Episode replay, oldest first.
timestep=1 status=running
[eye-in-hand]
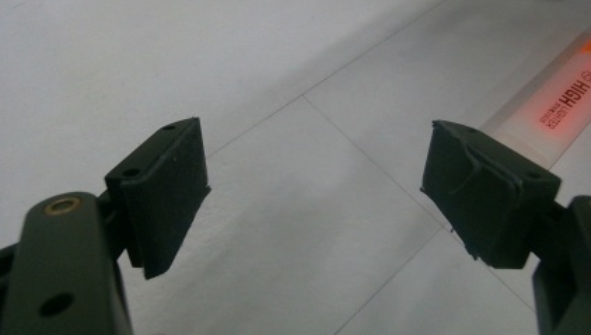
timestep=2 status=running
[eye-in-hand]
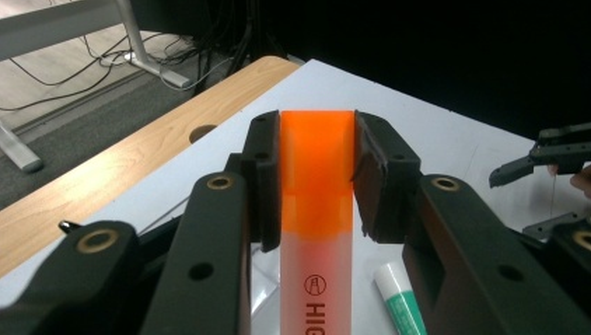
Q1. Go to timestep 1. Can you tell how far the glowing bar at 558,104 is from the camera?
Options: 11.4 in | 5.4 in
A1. 5.4 in

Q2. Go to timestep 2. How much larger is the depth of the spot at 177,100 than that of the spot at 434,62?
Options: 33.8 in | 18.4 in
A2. 18.4 in

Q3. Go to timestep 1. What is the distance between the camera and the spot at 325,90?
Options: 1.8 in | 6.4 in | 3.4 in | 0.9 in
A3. 6.4 in

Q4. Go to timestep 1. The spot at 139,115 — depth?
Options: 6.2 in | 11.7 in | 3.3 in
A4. 6.2 in

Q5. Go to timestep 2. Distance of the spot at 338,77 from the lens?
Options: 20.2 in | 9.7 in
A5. 20.2 in

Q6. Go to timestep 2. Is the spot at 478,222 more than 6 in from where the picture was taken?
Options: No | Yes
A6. No

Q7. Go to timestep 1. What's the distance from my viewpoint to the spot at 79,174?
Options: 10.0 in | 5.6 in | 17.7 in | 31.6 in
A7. 5.6 in

